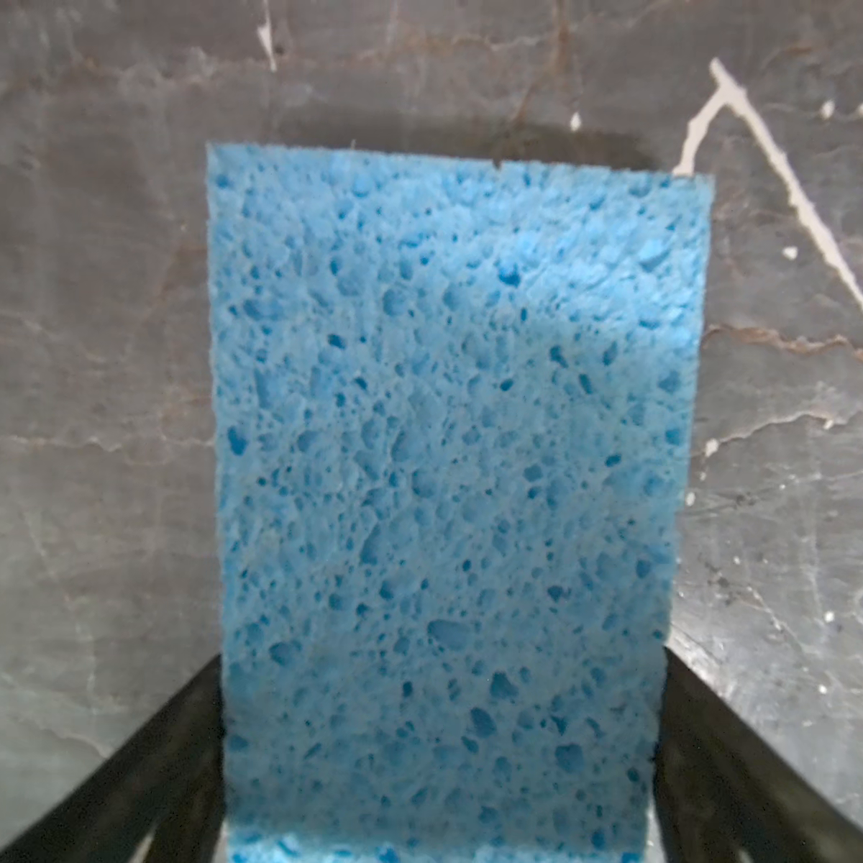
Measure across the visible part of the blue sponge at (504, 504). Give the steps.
Real span ≈ 7.1 cm
Endpoints: (218, 504), (679, 504)
Span in pixels = 679 - 218 = 461 px
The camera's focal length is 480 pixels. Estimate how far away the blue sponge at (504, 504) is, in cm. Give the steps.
Depth = focal length * real span / span in pixels = 480 * 7.1 / 461 = 7.4 cm
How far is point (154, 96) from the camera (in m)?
0.08
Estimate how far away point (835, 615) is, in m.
0.10
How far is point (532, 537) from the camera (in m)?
0.07
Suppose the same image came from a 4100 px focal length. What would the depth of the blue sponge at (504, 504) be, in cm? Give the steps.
Depth = focal length * real span / span in pixels = 4100 * 7.1 / 461 = 63.1 cm
